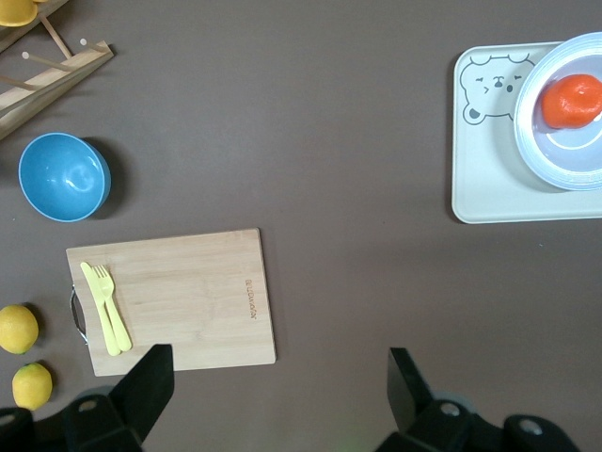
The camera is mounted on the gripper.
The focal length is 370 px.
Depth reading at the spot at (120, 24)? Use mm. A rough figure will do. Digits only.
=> 556
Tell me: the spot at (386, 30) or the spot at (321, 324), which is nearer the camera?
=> spot at (386, 30)
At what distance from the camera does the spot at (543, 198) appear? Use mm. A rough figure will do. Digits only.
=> 575
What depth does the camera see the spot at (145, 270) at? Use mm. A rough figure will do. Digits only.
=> 611
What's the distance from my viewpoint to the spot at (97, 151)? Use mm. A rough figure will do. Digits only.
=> 553
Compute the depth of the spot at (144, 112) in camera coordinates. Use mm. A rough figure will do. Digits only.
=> 578
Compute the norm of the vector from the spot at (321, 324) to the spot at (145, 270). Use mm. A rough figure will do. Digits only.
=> 312
